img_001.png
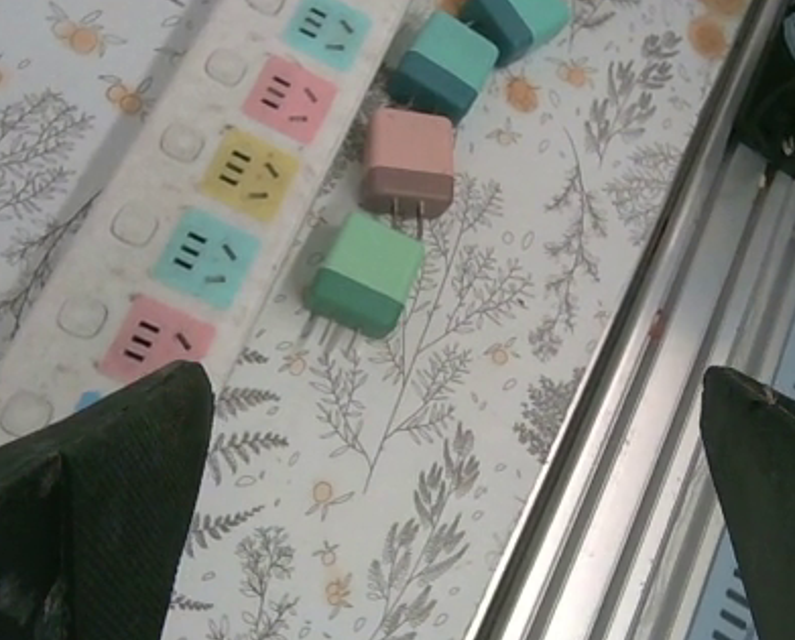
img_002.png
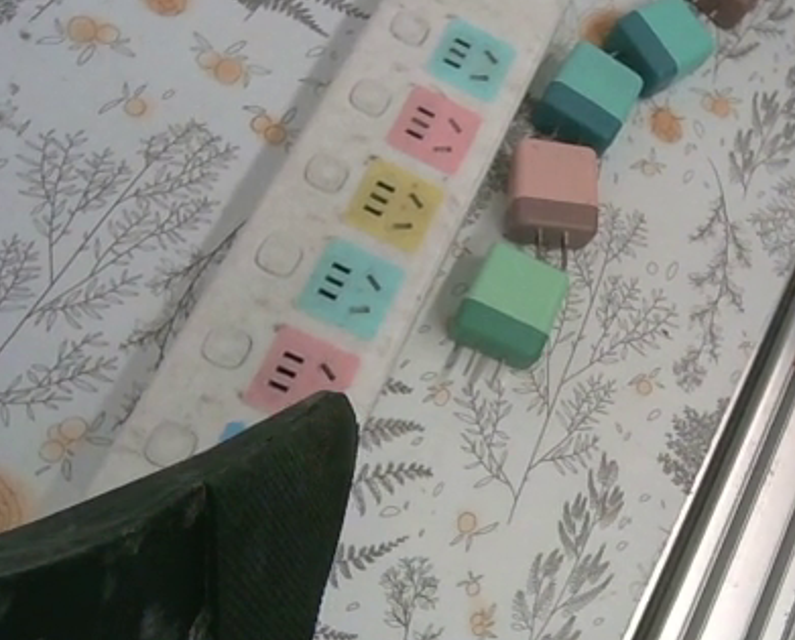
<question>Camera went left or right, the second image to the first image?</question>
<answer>Right</answer>
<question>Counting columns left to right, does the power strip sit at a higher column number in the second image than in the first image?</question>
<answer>Yes</answer>
